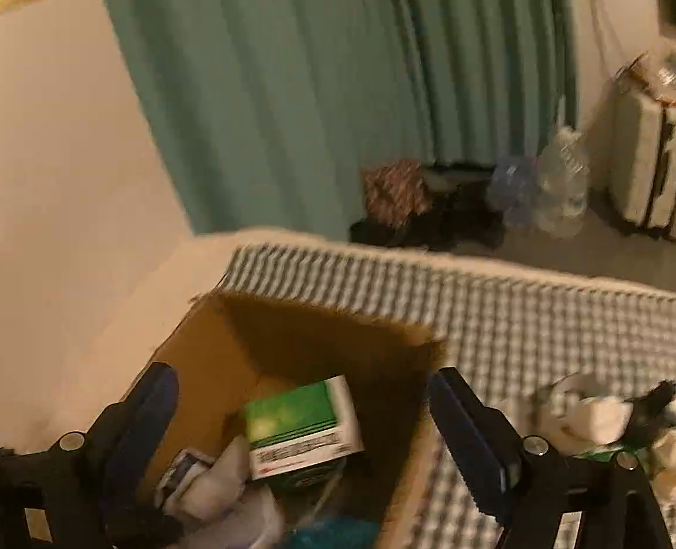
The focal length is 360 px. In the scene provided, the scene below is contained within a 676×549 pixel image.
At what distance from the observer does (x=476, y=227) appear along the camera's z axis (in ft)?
4.668

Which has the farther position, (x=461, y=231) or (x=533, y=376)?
(x=461, y=231)

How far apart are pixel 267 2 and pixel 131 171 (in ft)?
2.022

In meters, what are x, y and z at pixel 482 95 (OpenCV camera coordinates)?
(0.774, -0.924, 1.627)

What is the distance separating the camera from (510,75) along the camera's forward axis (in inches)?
58.71

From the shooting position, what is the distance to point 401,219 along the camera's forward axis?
59.46 inches

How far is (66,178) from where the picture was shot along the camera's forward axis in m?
0.394

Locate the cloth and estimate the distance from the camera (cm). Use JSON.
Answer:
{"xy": [541, 322], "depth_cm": 37.4}

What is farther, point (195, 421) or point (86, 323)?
point (86, 323)

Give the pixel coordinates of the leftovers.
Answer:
(617, 422)

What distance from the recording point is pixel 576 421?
0.822ft

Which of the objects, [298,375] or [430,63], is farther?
[430,63]

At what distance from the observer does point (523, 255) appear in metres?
1.322

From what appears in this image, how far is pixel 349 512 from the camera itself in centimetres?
26.9

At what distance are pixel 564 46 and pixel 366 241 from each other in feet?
4.628

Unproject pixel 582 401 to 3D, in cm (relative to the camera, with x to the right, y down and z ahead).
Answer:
(22.5, 11.5, 26.1)

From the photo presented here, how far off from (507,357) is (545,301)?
0.093 meters

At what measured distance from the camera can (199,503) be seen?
23.9 centimetres

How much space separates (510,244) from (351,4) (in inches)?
45.57
